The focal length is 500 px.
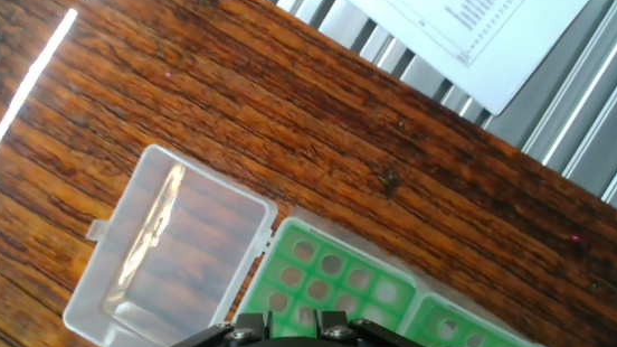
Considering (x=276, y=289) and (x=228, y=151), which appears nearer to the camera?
(x=276, y=289)

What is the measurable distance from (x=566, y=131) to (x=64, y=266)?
0.43m

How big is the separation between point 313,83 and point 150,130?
0.14 meters

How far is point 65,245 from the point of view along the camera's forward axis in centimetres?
42.2

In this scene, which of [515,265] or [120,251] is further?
[515,265]

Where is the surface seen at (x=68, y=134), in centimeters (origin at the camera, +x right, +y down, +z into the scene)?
(-19.9, -3.2, 41.9)

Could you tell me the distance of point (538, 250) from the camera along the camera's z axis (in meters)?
0.42

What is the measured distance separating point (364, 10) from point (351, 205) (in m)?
0.16

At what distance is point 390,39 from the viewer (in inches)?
16.55

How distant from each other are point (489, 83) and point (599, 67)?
0.306 ft

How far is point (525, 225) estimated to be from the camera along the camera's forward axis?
1.392 feet

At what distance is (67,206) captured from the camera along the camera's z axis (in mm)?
421

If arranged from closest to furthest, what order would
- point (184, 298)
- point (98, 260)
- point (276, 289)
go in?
point (276, 289)
point (98, 260)
point (184, 298)

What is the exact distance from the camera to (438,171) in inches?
16.65

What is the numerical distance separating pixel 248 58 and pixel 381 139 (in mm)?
129

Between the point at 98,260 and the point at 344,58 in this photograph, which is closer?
the point at 98,260

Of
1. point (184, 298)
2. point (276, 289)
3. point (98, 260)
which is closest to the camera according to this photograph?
point (276, 289)

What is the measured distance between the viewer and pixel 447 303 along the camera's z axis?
291 mm

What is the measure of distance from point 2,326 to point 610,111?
1.773 ft

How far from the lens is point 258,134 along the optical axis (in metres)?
0.42

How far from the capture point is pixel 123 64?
418mm

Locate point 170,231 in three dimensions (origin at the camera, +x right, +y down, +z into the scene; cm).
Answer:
(-11.5, 4.8, 41.7)

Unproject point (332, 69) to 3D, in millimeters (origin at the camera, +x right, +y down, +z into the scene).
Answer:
(20, -86, 420)
